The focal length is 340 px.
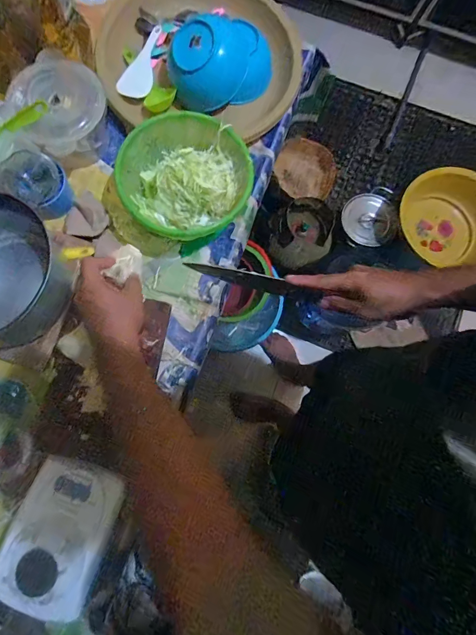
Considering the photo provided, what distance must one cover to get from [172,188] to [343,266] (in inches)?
33.01

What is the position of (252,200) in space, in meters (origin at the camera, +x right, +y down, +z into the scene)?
(0.025, -0.238, 0.678)

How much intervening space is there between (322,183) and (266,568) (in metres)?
1.158

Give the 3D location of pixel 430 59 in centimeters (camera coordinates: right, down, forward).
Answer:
(84.2, -115.4, 155.0)

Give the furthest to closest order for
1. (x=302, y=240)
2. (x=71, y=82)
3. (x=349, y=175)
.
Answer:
(x=349, y=175), (x=302, y=240), (x=71, y=82)

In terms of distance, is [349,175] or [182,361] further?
[349,175]

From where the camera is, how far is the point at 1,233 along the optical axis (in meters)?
0.521

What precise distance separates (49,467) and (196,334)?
1.046 feet

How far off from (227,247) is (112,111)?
0.353 meters

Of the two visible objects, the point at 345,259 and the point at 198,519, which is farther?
the point at 345,259

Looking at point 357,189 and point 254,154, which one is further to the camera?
point 357,189

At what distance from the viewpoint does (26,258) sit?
0.553m

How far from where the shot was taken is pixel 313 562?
1.904 ft

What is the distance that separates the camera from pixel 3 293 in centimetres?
53.8

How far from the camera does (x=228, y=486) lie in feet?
2.105

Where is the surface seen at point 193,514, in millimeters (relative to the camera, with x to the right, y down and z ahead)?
(-79, 326, 586)

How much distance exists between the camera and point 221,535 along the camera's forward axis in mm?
579

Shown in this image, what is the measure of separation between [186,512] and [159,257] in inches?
17.87

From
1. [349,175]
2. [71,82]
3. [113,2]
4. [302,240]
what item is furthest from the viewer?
[349,175]

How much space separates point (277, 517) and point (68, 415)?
39.8cm

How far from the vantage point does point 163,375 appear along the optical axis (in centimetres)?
60.2

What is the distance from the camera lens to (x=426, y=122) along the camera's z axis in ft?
5.173

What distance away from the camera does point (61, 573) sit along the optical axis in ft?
1.495
